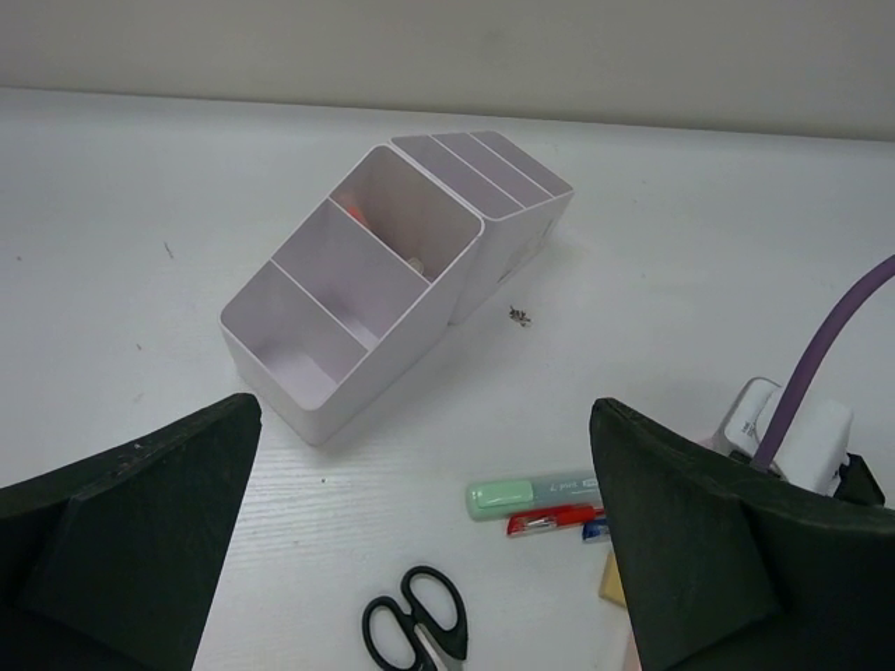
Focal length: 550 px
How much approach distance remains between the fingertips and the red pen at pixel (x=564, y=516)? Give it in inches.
~2.7 inches

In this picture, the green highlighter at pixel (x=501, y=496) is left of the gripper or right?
Right

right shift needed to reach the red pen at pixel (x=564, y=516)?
Yes

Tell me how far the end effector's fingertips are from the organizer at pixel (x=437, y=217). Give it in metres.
~0.237 metres

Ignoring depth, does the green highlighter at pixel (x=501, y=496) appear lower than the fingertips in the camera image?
Yes

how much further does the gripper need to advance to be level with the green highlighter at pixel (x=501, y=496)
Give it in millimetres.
~75 millimetres

